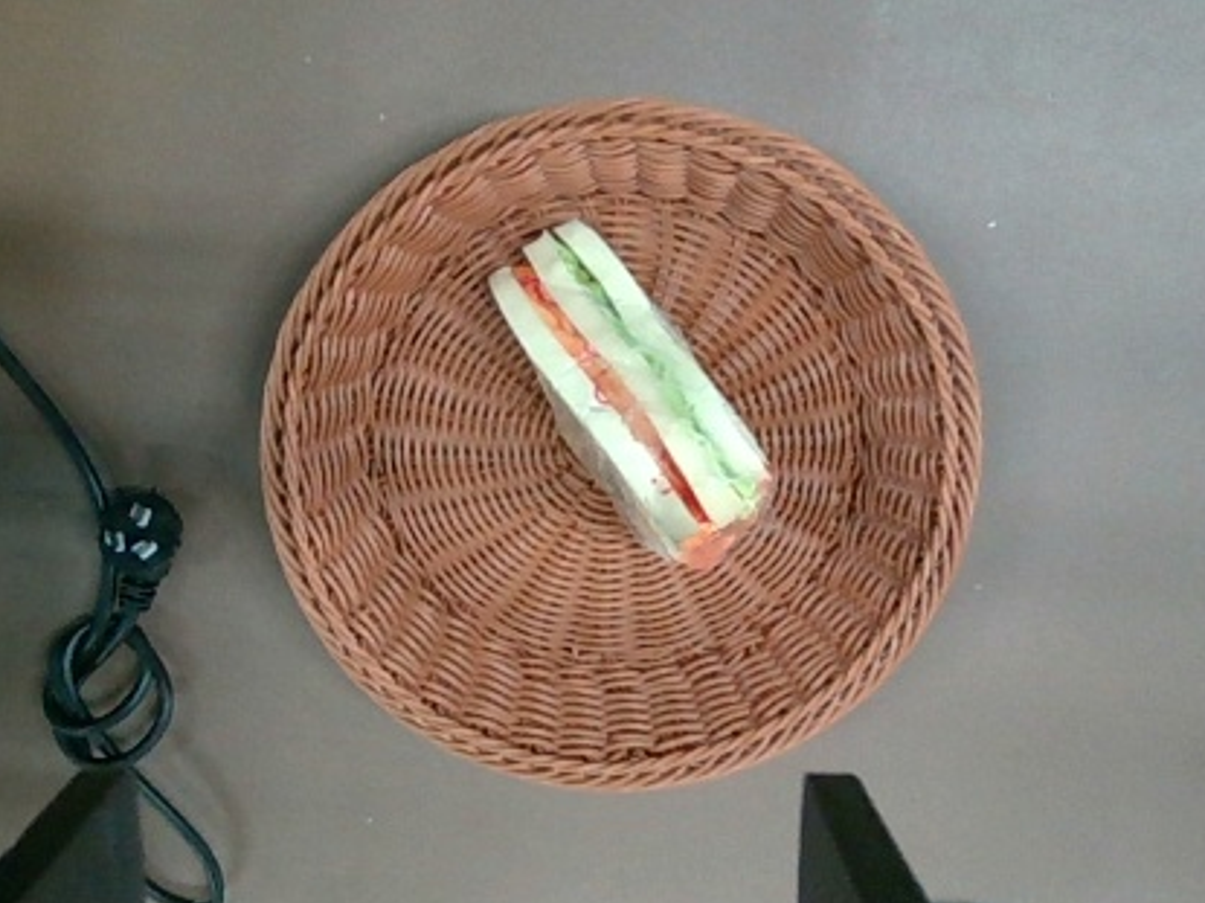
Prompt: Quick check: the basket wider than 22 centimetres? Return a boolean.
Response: true

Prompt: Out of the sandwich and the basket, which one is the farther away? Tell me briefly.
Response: I think the basket.

